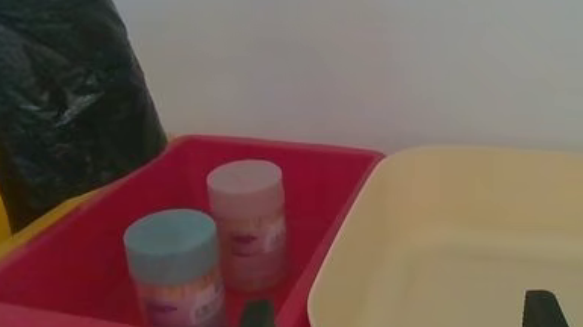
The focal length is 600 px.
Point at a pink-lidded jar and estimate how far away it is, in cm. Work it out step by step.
Position in the image: (244, 186)
Edges: (242, 160), (257, 290)
Apparent size = √((257 - 242)² + (290 - 160)²) = 131 px
Actual size ≈ 8.9 cm
Distance = focal length · actual size / apparent size = 600 · 8.9 / 131 = 40.8 cm
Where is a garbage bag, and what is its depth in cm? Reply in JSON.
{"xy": [70, 121], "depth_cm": 20.7}
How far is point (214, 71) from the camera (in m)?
0.550
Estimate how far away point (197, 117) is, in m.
0.575
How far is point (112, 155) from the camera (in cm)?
21.8
